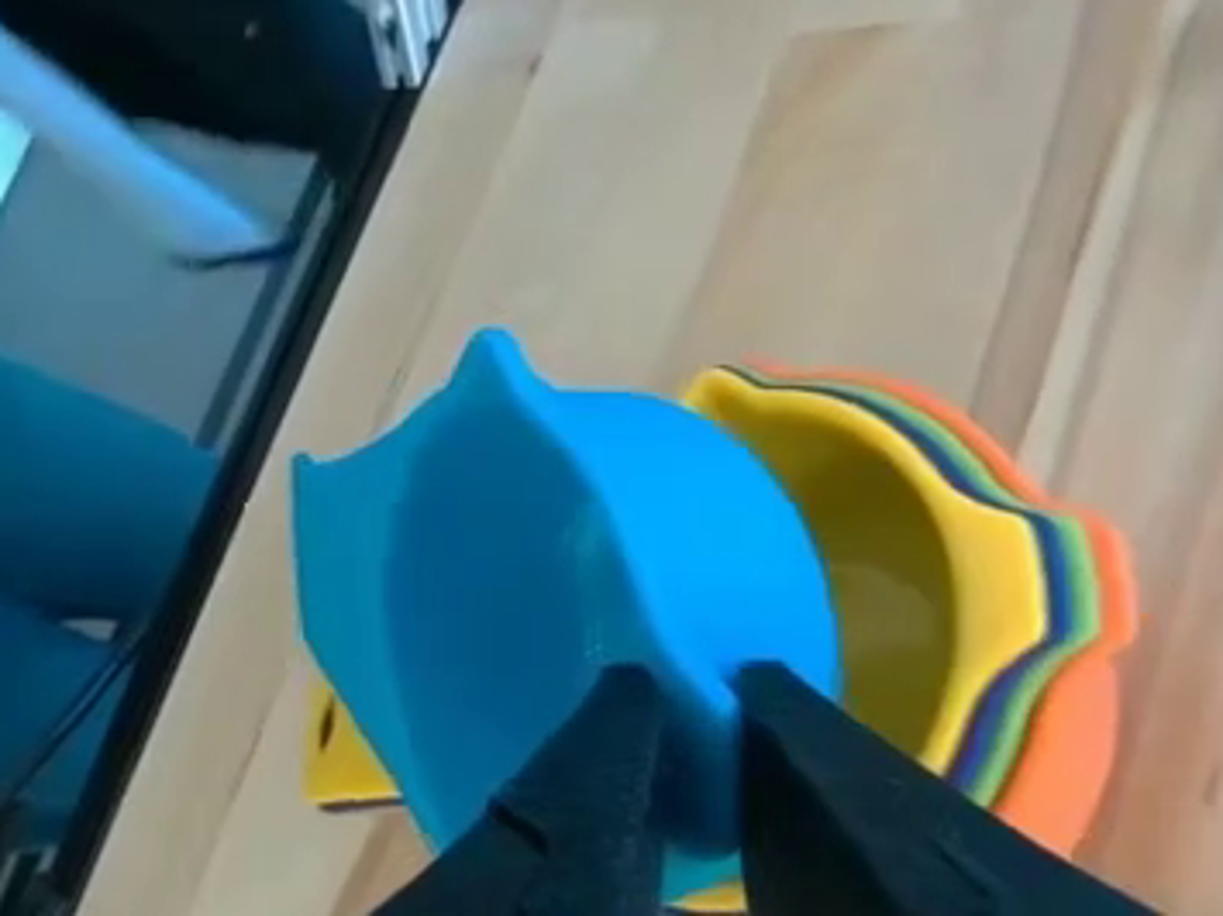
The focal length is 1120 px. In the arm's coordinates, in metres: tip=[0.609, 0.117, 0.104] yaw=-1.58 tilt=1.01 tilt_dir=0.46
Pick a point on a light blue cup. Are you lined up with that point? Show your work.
Light blue cup: pixel (546, 600)
Spot straight below the gripper: (706, 710)
Offset right in the picture ≈ -0.014 m
Offset up in the picture ≈ 0.012 m
Picture right, in the arm's axes = (cos(yaw), sin(yaw)) = (cos(-1.58), sin(-1.58)) = (-0.009, -1.000)
Picture up, in the arm's axes = (-sin(yaw), cos(yaw)) = (1.000, -0.009)
Move = offset right × picture right + offset up × picture up = -0.014 × (-0.009, -1.000) + 0.012 × (1.000, -0.009) = (0.012, 0.014) m
Target = tip + move = (0.609, 0.117) + (0.012, 0.014) = (0.621, 0.131) m
Distance to move = √(0.012² + 0.014²) = 0.018 m
Lined up (within 0.02 m)? 0.018 < 0.02, so yes
